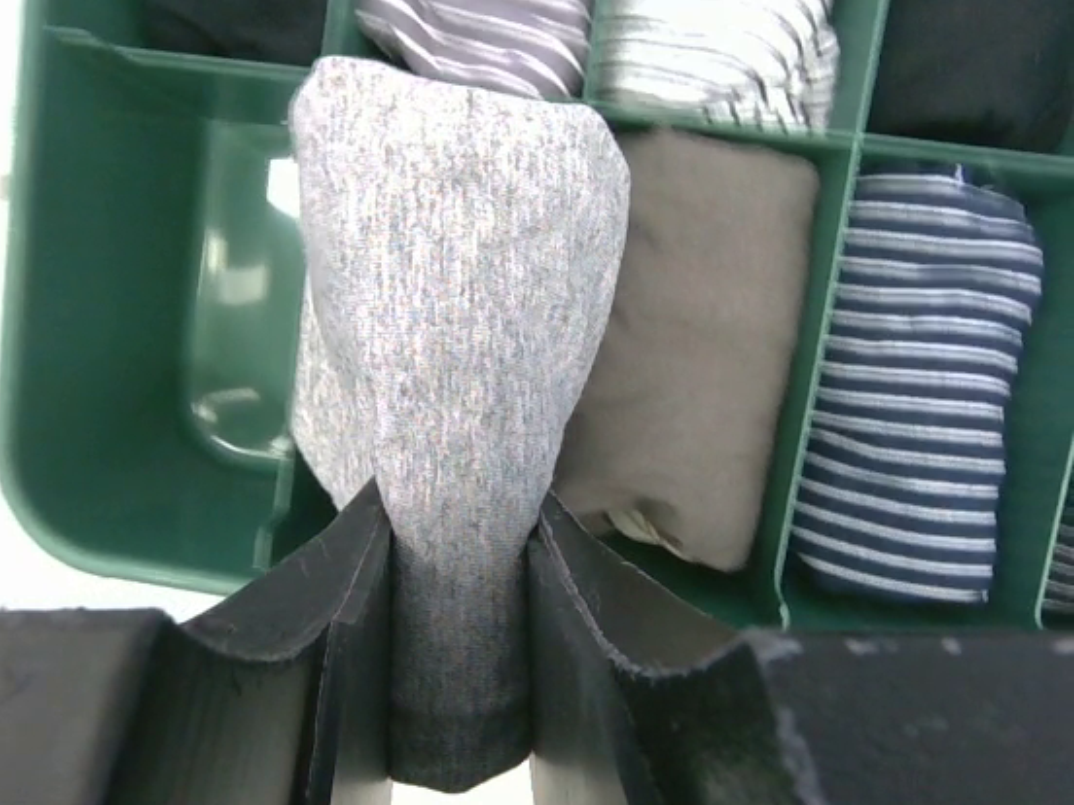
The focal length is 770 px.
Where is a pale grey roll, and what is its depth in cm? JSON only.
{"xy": [465, 210], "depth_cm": 10.4}
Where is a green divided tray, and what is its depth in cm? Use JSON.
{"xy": [150, 467], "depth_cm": 21.6}
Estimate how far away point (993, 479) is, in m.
0.18
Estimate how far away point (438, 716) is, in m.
0.11
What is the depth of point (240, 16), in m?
0.18
